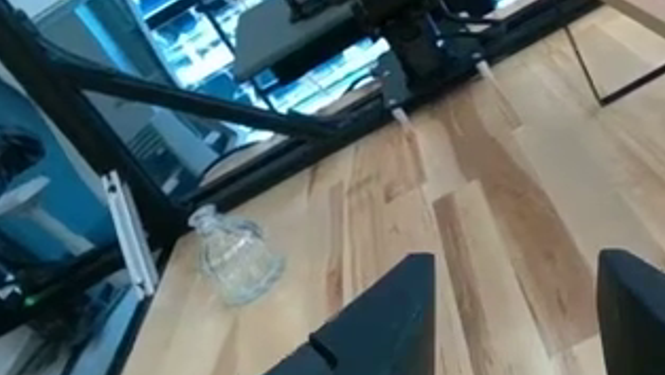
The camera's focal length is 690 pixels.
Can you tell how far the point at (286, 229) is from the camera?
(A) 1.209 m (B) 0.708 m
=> B
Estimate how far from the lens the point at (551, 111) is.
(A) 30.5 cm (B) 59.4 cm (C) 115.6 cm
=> B
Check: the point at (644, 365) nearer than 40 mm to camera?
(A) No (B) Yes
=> A
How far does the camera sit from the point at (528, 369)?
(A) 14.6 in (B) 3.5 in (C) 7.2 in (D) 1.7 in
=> A
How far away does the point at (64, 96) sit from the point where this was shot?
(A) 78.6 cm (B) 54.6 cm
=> A
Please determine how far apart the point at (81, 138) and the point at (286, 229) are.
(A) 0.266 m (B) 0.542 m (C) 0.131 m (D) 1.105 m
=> A
